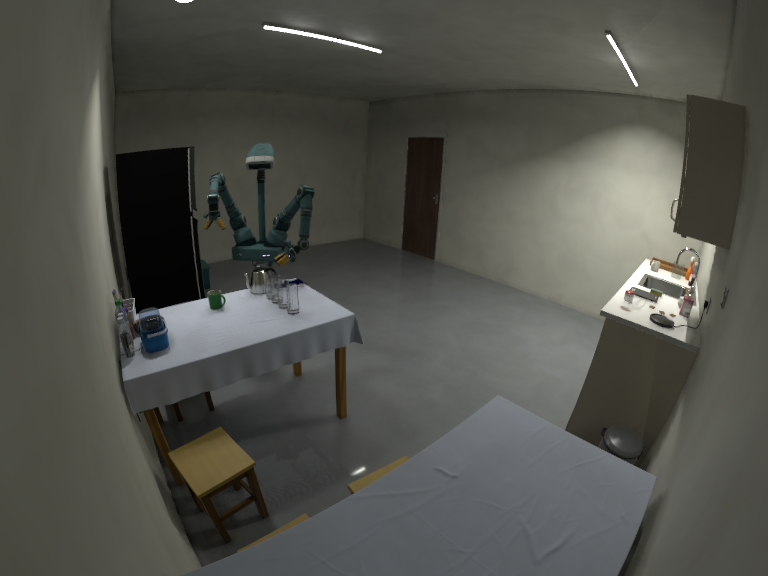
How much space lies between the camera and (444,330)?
3366 mm

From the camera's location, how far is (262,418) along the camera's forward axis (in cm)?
205.7

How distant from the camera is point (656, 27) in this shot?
1.27 metres

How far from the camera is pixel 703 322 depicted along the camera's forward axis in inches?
54.70

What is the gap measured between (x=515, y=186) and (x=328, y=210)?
338.6 cm

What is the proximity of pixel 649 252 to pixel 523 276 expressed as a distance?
1762 mm

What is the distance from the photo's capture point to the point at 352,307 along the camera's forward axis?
377.6 centimetres

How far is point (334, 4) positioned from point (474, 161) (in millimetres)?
3267

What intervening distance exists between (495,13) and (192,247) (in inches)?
113.36

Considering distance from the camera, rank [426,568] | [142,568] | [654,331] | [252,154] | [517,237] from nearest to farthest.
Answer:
[142,568] → [426,568] → [654,331] → [252,154] → [517,237]

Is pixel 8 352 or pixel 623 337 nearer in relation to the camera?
pixel 8 352

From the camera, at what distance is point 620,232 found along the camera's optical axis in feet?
10.96

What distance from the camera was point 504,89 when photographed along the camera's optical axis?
4.00 m

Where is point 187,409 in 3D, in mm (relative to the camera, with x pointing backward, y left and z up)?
(-2022, 1340, -828)

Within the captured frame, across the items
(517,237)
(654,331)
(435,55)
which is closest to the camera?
(654,331)

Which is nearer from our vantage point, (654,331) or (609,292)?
(654,331)

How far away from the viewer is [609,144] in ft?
10.44

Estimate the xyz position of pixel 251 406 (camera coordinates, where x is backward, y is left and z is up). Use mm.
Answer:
(-2153, 896, -801)

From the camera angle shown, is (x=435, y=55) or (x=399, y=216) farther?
(x=399, y=216)

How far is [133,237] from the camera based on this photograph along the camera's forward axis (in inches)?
84.66

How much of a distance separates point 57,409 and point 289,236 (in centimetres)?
573.6

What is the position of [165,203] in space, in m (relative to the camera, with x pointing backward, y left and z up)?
(-2.252, 1.668, 0.645)

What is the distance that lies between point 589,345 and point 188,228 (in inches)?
152.08
